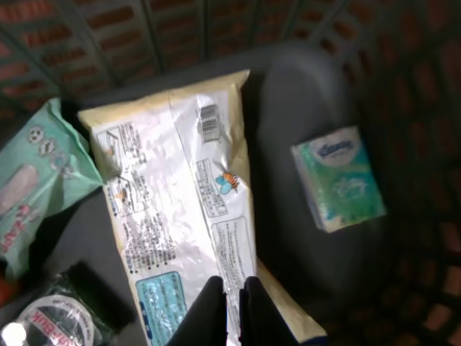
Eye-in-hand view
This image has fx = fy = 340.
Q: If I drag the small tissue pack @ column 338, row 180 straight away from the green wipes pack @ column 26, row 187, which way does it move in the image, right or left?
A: Right
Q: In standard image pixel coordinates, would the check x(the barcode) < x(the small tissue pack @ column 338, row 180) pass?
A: Yes
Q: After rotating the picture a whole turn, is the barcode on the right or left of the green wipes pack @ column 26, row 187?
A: Right
